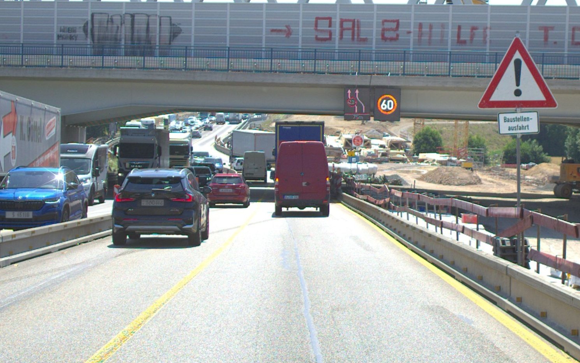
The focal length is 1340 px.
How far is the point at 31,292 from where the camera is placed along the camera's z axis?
16852 mm

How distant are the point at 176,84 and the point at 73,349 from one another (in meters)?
61.2

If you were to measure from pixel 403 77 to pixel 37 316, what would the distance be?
2151 inches

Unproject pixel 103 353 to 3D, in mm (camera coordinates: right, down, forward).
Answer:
(-1582, 1445, 11347)

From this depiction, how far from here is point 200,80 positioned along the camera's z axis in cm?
7057

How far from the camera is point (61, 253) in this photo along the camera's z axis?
24998mm

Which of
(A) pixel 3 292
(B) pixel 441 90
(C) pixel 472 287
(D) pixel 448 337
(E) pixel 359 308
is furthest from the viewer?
(B) pixel 441 90

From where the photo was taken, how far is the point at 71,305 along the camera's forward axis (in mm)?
15324

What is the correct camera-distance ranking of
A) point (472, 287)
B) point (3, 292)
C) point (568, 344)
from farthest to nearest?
point (472, 287) > point (3, 292) > point (568, 344)

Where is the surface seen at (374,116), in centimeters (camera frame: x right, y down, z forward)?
(431, -327, 6789)

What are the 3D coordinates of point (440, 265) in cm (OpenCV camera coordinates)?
(252, 140, 2231)

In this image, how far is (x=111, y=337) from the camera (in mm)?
12395

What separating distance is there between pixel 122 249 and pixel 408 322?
1320 cm

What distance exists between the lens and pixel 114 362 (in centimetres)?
1071

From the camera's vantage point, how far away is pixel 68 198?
3114 cm

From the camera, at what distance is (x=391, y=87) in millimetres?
67857

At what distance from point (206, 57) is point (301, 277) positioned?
54436 millimetres

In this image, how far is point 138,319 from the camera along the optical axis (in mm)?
14008

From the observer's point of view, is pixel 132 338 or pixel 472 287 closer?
pixel 132 338

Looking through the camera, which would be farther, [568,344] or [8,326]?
[8,326]

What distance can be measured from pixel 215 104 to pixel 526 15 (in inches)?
798

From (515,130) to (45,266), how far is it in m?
7.94

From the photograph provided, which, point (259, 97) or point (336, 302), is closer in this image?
point (336, 302)
